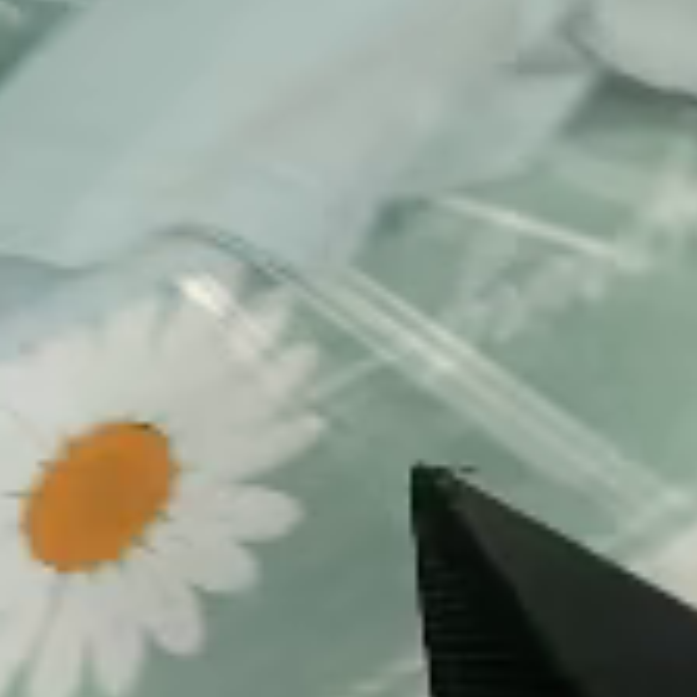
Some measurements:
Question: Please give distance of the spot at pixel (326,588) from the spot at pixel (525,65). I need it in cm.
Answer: About 14.7 centimeters, straight-line.

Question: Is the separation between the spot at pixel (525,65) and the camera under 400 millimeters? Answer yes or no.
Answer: yes

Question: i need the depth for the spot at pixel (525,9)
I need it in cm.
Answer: 29.0 centimeters.

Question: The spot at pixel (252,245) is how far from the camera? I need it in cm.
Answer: Depth: 30.3 centimeters.

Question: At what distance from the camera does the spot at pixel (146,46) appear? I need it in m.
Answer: The depth is 0.257 meters.

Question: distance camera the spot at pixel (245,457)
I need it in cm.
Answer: About 33.9 centimeters.

